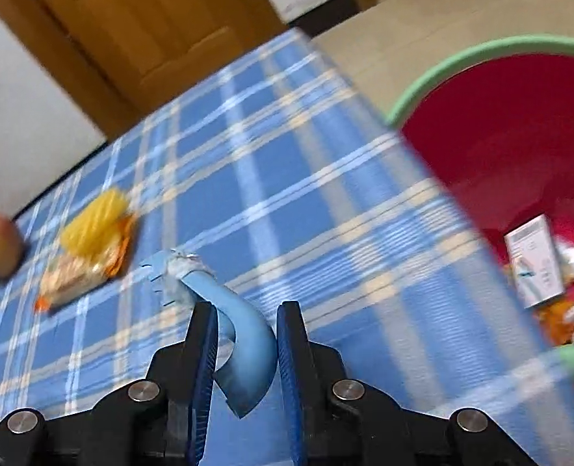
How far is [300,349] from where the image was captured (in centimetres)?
9.5

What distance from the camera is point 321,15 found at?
5.268 feet

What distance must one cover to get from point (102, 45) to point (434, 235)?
6.629ft

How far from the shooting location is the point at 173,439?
6.8cm

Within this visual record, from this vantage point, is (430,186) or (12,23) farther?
(12,23)

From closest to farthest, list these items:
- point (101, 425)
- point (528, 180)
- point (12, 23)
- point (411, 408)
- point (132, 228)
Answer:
point (101, 425), point (411, 408), point (132, 228), point (528, 180), point (12, 23)

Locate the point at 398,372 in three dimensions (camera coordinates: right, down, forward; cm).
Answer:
(4.4, 5.4, 14.6)

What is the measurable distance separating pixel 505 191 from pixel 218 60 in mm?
1793

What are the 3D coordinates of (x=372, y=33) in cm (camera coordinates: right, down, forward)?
(36.1, -79.9, 146.2)

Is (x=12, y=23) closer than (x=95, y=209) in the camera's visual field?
No

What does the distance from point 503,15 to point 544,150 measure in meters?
1.24

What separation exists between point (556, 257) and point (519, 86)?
0.18 meters

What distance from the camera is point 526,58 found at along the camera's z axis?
0.810 ft

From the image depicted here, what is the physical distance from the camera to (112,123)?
171.9 centimetres

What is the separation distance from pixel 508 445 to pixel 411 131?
0.26 meters

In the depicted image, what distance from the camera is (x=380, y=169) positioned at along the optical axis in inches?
8.48

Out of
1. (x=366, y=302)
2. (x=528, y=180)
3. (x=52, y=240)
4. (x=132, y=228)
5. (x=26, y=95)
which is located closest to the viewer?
(x=366, y=302)

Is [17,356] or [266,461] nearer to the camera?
[266,461]

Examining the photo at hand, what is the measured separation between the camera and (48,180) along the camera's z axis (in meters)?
1.79

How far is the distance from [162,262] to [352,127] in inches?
6.03

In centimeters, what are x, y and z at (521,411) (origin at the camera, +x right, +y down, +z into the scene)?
(8.3, 6.3, 11.3)

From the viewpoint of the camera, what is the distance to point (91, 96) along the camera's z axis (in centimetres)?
161.4

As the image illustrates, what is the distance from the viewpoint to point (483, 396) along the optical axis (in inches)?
4.87
